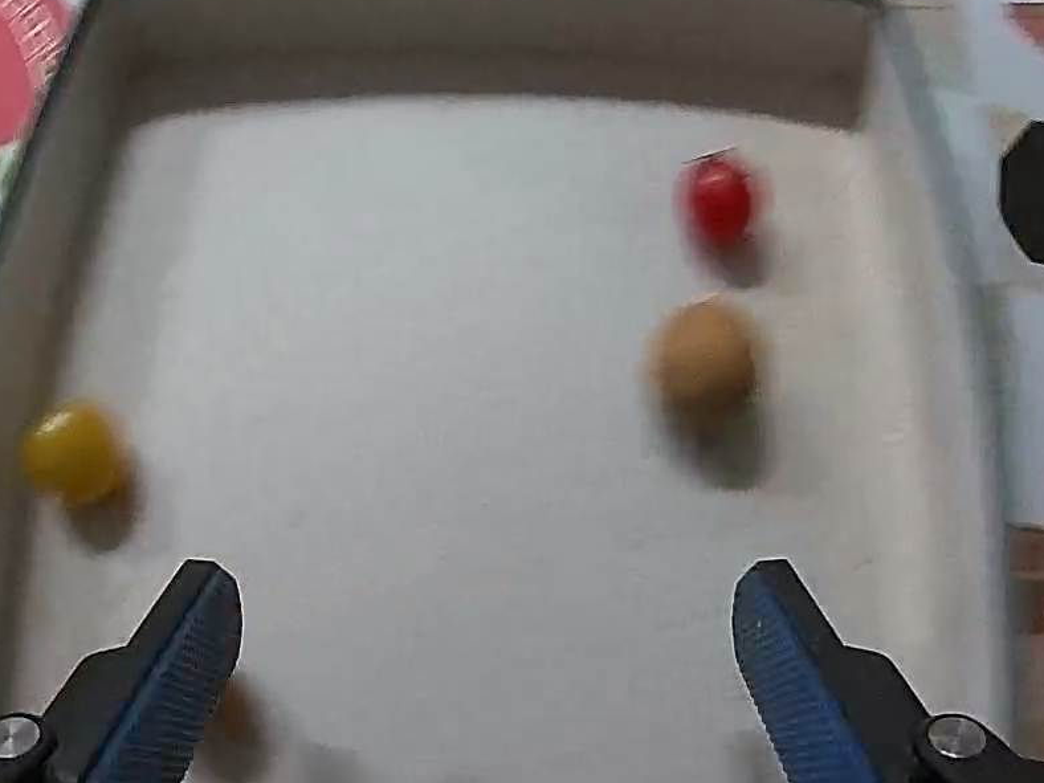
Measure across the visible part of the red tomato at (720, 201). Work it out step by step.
Real span ≈ 2.0 cm
Opposite edges: (706, 158), (734, 243)
Span in the image = √((734 - 706)² + (243 - 158)²) = 89 px
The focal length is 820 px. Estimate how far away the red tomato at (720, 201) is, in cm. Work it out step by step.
Distance = focal length × real span / span in the image = 820 × 2.0 / 89 = 18.4 cm
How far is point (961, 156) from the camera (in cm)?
19.7
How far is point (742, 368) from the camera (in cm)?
15.2
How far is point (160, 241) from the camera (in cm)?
19.0
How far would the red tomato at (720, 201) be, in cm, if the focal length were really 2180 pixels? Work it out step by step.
Distance = focal length × real span / span in the image = 2180 × 2.0 / 89 = 49.0 cm
